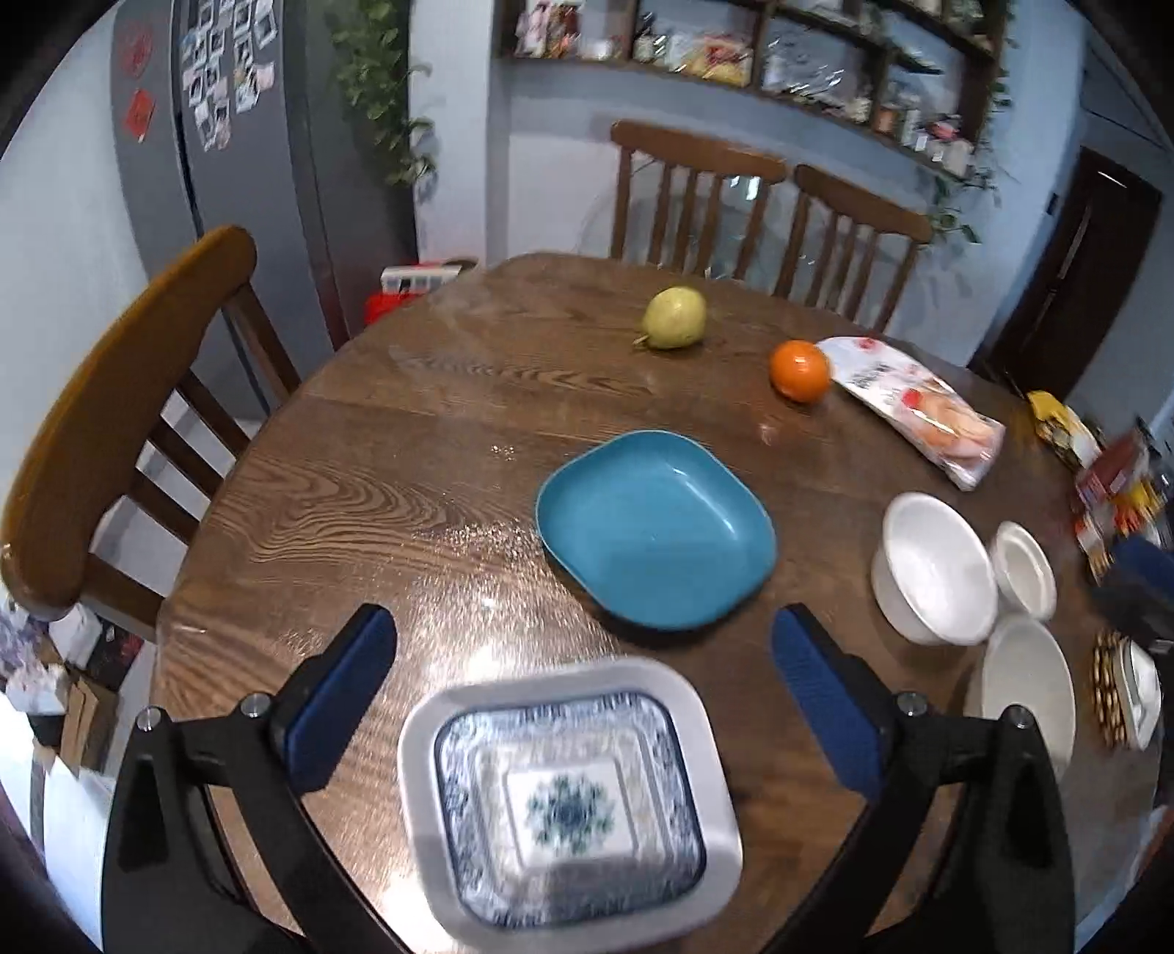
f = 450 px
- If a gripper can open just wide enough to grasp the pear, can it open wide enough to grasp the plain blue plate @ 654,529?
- no
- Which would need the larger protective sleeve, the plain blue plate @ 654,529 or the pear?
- the plain blue plate
